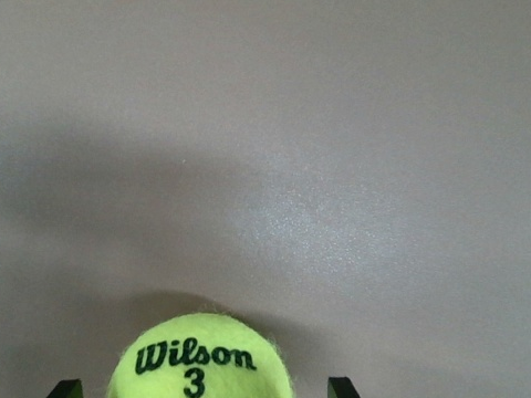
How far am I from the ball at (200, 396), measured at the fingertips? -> 32 mm
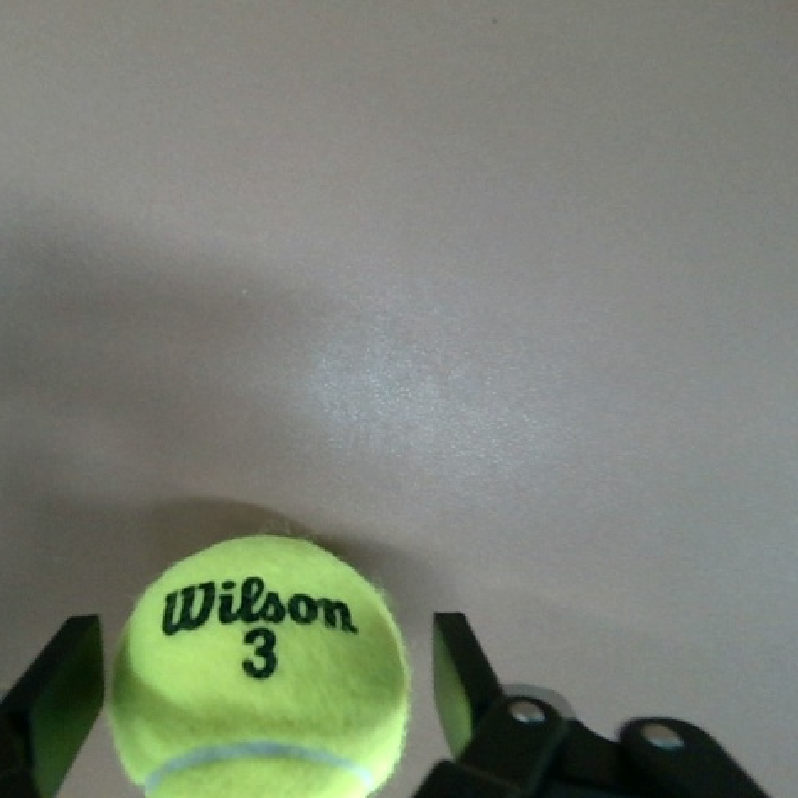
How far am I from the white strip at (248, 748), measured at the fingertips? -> 43 mm
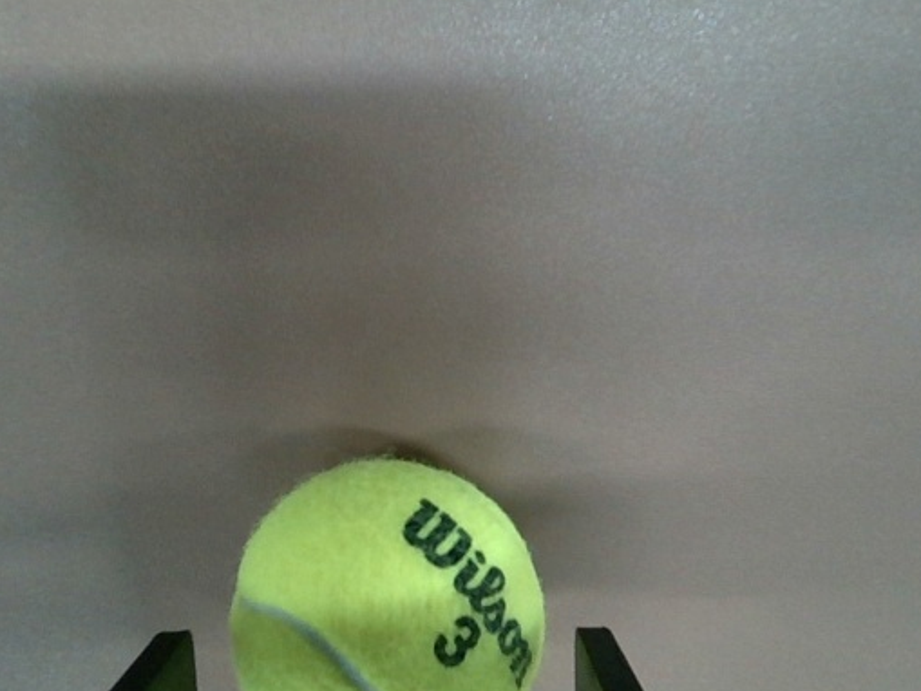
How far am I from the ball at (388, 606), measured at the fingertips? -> 41 mm
